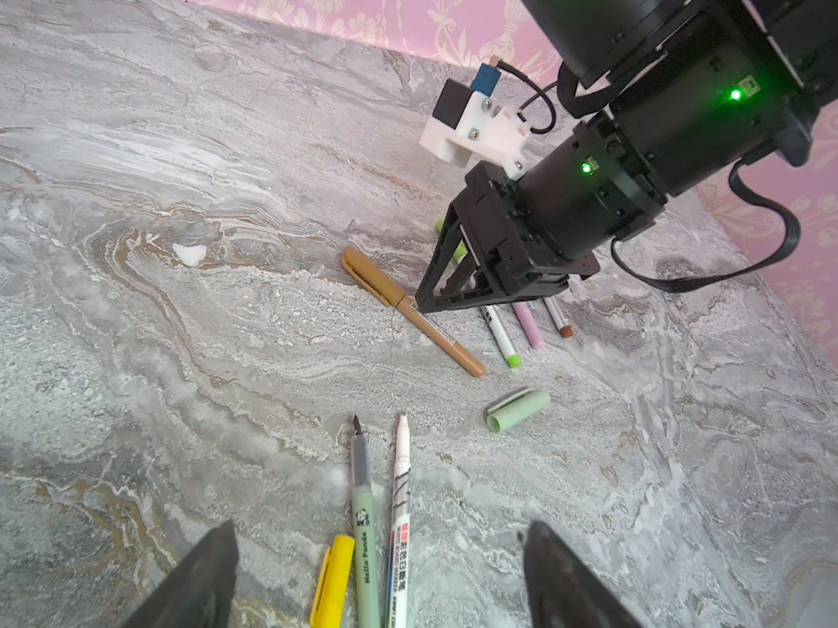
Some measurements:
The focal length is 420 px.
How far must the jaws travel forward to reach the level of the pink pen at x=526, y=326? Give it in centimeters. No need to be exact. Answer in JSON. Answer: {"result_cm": 25}
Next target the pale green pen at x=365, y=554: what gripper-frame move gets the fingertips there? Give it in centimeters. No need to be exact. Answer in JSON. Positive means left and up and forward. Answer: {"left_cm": 1, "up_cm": -12, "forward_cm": 8}
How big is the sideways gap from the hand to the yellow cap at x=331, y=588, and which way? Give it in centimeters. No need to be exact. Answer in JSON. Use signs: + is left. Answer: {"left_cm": 2}
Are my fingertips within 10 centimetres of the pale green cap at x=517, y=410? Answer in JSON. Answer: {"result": false}
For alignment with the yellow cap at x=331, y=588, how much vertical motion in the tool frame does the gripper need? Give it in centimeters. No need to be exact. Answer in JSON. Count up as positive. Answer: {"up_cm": -12}
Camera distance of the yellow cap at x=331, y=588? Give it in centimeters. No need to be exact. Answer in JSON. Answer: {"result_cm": 21}
